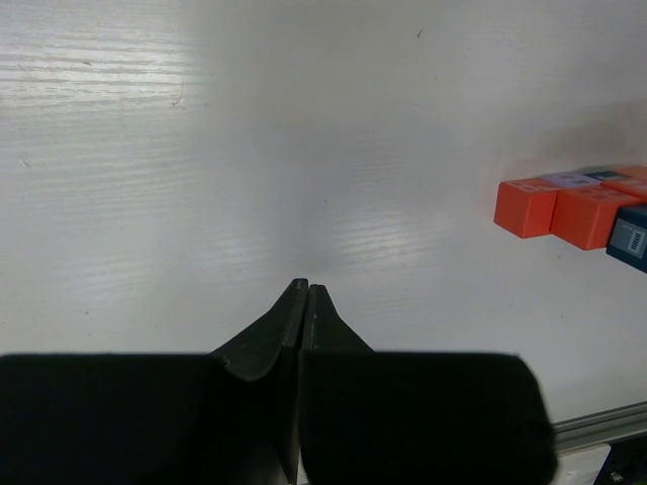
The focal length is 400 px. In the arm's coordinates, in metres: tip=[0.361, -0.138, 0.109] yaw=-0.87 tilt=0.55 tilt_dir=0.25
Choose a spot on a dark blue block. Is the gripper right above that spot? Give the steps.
Dark blue block: pixel (628, 243)
Going straight down, the gripper lands at: (272, 214)
Offset right in the picture ≈ 0.184 m
Offset up in the picture ≈ -0.008 m
Picture right, in the arm's axes = (cos(yaw), sin(yaw)) = (cos(-0.87), sin(-0.87)) = (0.645, -0.764)
Picture up, in the arm's axes = (-sin(yaw), cos(yaw)) = (0.764, 0.645)
Move = offset right × picture right + offset up × picture up = 0.184 × (0.645, -0.764) + (-0.008) × (0.764, 0.645) = (0.113, -0.146) m
New position = tip + move = (0.361, -0.138) + (0.113, -0.146) = (0.474, -0.284) m
Distance to move = √(0.113² + (-0.146)²) = 0.185 m
Lined up (within 0.02 m)? 0.185 ≥ 0.02, so no
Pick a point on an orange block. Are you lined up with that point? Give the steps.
Orange block: pixel (584, 211)
Going straight down, the gripper lands at: (272, 214)
Offset right in the picture ≈ 0.172 m
Offset up in the picture ≈ 0.005 m
Picture right, in the arm's axes = (cos(yaw), sin(yaw)) = (cos(-0.87), sin(-0.87)) = (0.645, -0.764)
Picture up, in the arm's axes = (-sin(yaw), cos(yaw)) = (0.764, 0.645)
Move = offset right × picture right + offset up × picture up = 0.172 × (0.645, -0.764) + 0.005 × (0.764, 0.645) = (0.115, -0.128) m
New position = tip + move = (0.361, -0.138) + (0.115, -0.128) = (0.476, -0.266) m
Distance to move = √(0.115² + (-0.128)²) = 0.172 m
Lined up (within 0.02 m)? 0.172 ≥ 0.02, so no
